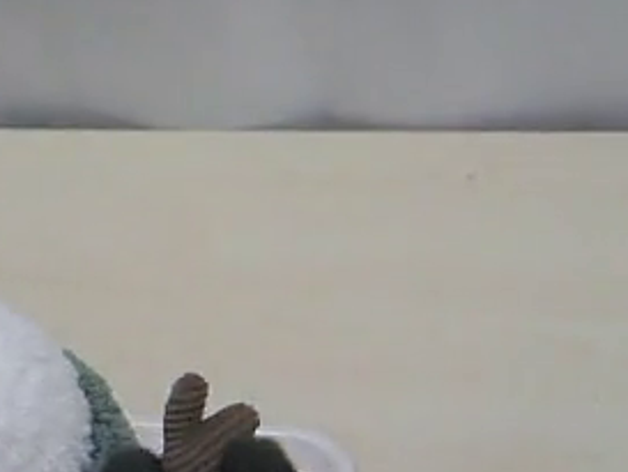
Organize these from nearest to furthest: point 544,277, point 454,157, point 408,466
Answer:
point 408,466 → point 544,277 → point 454,157

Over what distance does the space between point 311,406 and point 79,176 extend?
0.780 ft

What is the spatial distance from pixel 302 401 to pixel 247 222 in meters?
0.138

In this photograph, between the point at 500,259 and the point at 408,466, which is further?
the point at 500,259

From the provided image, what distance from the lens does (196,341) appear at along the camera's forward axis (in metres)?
0.597

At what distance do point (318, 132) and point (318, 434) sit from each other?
249 mm

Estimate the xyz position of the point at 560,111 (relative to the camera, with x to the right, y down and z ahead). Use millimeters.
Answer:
(144, -73, 707)

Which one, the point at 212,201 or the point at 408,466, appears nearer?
the point at 408,466

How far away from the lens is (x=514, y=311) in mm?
601

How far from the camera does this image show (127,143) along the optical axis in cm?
72.5

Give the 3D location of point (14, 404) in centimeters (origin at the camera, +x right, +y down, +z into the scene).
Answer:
(-9.4, 5.3, 35.0)

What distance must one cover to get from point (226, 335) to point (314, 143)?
16.3 centimetres

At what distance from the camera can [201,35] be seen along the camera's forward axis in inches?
27.25

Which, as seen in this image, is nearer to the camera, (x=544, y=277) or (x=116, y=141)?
(x=544, y=277)

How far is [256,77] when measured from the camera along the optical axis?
71.0 centimetres

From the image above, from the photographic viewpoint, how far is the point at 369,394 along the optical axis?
0.567m

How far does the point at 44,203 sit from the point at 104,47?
0.349 feet

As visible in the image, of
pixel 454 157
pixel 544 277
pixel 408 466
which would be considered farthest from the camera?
pixel 454 157

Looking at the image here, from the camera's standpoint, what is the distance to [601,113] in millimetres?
705

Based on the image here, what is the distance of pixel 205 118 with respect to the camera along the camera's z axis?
73.7cm

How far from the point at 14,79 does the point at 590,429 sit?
417 millimetres

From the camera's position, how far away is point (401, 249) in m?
0.640

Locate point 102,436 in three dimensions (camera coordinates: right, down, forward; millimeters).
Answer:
(-74, 71, 393)
